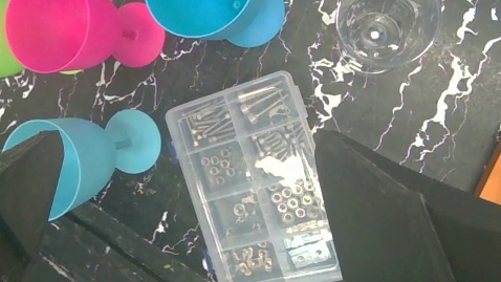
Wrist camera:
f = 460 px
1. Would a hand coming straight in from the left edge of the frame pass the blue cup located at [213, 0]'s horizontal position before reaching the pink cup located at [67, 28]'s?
No.
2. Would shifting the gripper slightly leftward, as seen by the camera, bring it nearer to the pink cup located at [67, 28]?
Yes.
